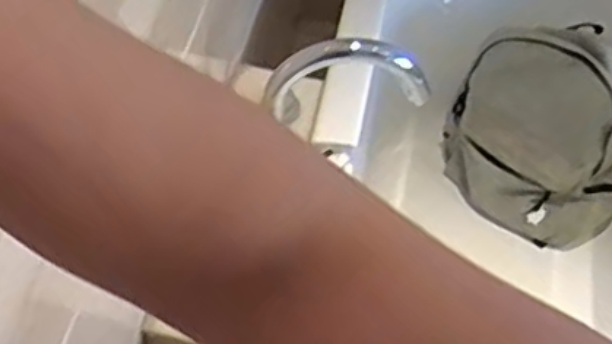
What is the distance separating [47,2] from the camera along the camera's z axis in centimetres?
22.1

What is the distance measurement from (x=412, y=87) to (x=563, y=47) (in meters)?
0.43

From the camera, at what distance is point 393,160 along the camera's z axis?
1.65m

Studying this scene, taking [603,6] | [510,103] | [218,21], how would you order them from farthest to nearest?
[510,103] → [603,6] → [218,21]

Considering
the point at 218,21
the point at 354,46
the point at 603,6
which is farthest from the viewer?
the point at 603,6

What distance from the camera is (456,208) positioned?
63.69 inches

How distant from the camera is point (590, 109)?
1.43 metres

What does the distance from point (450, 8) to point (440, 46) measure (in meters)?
0.09

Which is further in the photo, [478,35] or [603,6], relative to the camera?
[478,35]

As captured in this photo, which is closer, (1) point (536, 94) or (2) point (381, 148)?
(1) point (536, 94)

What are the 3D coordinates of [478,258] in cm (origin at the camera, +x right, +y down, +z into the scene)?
(32.2, 16.2, 160.0)

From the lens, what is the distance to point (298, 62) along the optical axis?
3.484ft

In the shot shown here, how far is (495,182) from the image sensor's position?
154.0 cm

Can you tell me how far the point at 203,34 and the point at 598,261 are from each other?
3.037 ft

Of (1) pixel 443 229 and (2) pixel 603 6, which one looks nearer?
(2) pixel 603 6

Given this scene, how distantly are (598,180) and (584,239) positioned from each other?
0.452 feet

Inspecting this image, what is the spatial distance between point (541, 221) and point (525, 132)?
0.17 meters

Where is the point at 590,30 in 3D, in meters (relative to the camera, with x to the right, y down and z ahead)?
(0.470, -0.237, 1.416)

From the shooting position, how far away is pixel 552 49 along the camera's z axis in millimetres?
1392

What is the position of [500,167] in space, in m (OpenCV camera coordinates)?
(0.348, -0.009, 1.532)

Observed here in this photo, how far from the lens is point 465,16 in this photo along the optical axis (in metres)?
1.59

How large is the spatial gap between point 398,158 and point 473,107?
183mm

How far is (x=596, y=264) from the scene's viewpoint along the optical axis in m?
1.63
